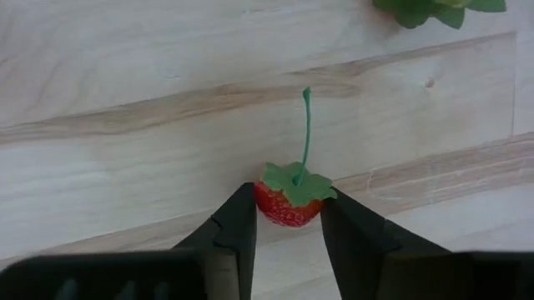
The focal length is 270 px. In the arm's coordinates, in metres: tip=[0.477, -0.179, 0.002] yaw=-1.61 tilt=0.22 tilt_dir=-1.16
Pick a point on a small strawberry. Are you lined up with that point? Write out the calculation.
Small strawberry: at (292, 191)
Spot straight below the gripper: (294, 199)
Gap right in the picture ≈ -0.005 m
Gap up in the picture ≈ 0.010 m
Picture right, in the arm's axes = (cos(yaw), sin(yaw)) = (cos(-1.61), sin(-1.61)) = (-0.039, -0.999)
Picture up, in the arm's axes = (-sin(yaw), cos(yaw)) = (0.999, -0.039)
Move = gap right * picture right + gap up * picture up = -0.005 * (-0.039, -0.999) + 0.010 * (0.999, -0.039) = (0.010, 0.005) m
Target = tip + move = (0.477, -0.179) + (0.010, 0.005) = (0.487, -0.174) m
Length of the move = sqrt(0.010^2 + 0.005^2) = 0.011 m
Lined up (within 0.02 m)? 0.011 < 0.02, so yes
